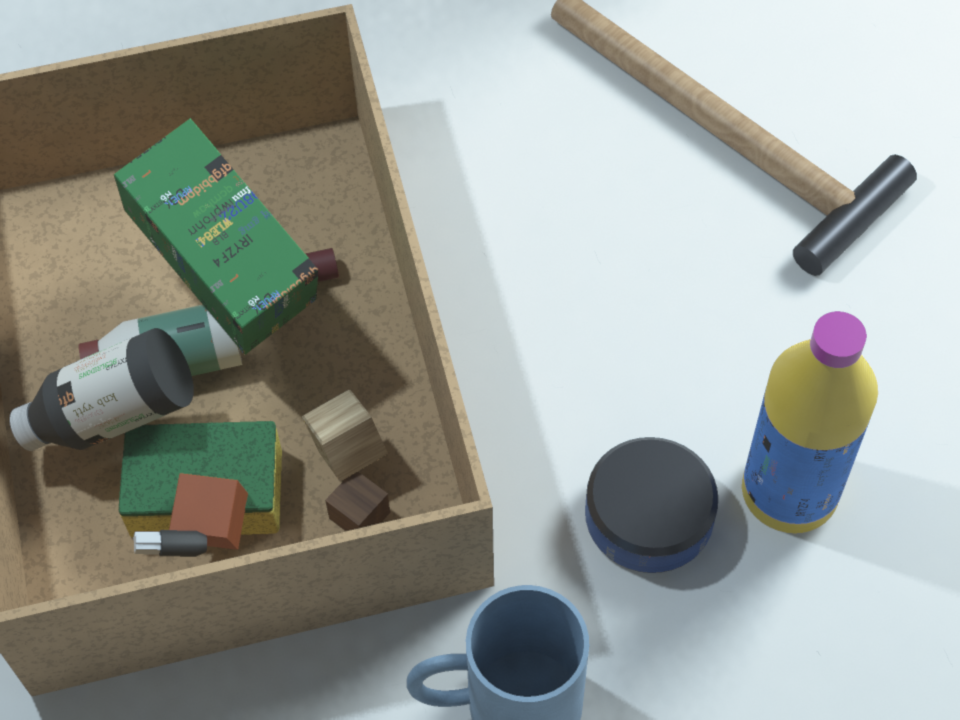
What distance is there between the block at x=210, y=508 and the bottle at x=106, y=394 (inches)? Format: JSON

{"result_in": 4.0}

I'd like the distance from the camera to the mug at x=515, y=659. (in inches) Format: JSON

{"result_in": 43.2}

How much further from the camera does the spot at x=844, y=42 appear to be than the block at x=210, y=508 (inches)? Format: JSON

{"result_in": 10.8}

